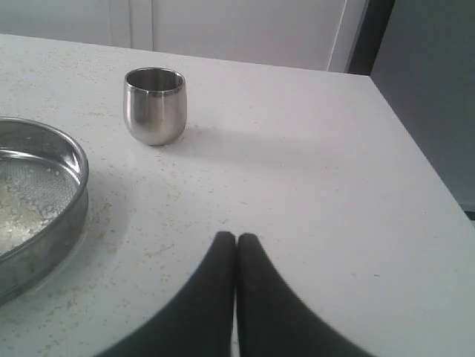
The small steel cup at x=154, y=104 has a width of 0.072 m.
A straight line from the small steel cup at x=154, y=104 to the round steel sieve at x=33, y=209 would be 0.160 m long.
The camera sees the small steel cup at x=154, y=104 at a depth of 0.410 m.
